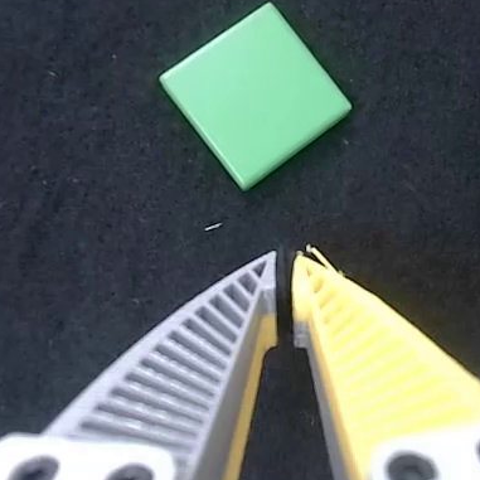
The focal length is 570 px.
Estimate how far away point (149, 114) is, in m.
0.15
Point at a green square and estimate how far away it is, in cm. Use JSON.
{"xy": [255, 97], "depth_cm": 14.4}
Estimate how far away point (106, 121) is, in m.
0.15
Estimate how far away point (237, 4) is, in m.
0.15
